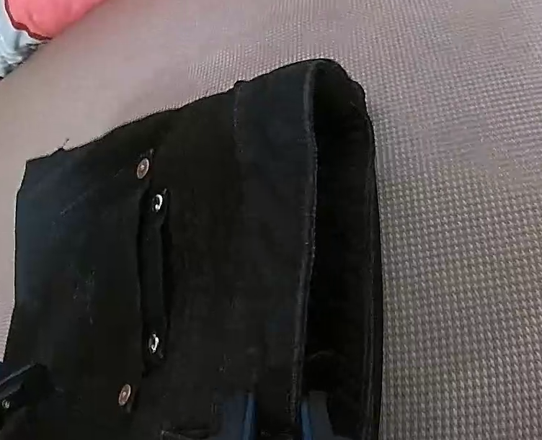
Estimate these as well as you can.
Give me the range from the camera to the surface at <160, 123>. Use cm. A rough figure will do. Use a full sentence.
Relative to the camera, the surface at <160, 123> sits at a depth of 23 centimetres.

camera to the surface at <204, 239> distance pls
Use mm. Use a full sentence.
From the lens, the surface at <204, 239> is about 189 millimetres away.

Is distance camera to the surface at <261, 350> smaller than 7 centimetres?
no

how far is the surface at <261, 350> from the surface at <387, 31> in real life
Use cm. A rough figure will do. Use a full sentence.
The actual distance between the surface at <387, 31> and the surface at <261, 350> is close to 21 centimetres.

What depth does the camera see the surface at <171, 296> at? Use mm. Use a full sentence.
The camera is separated from the surface at <171, 296> by 191 millimetres.

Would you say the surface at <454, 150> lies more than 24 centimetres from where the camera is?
no

